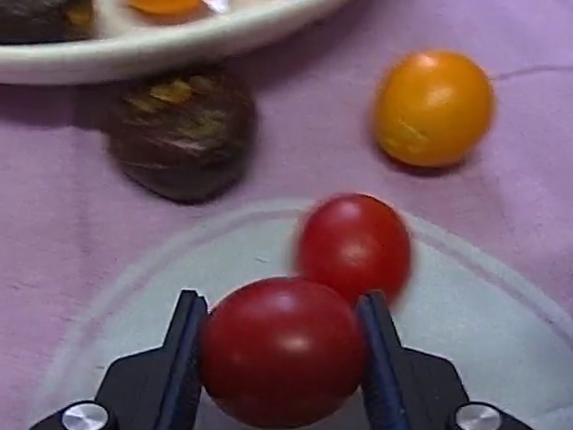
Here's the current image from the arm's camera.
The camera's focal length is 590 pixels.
Q: How wide should I open the fingers to get around the red cherry tomato at column 284, row 348? I need it in metres. Round it.
A: roughly 0.03 meters
Q: Report the depth value at the red cherry tomato at column 284, row 348. I need it in metres. Round it.
A: roughly 0.10 meters
